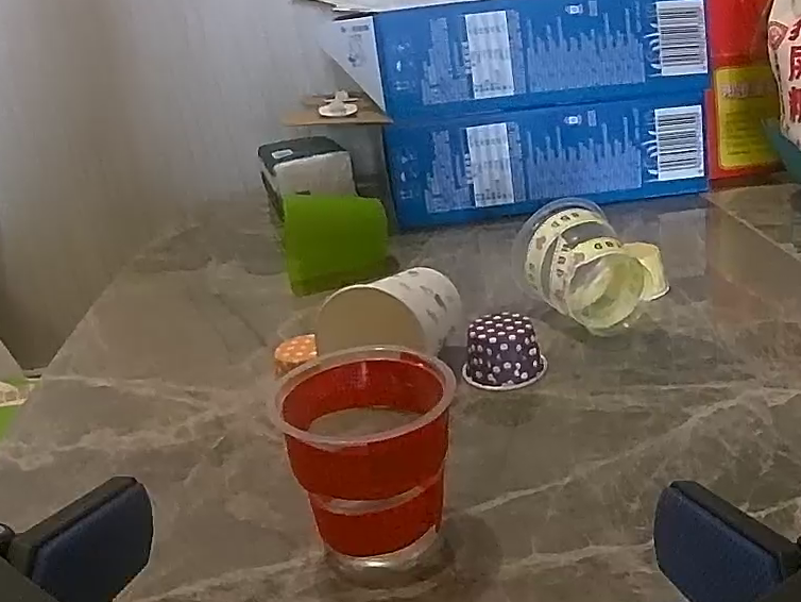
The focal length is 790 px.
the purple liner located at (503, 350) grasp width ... 2 in
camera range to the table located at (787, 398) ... 15 in
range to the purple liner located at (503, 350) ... 18 in
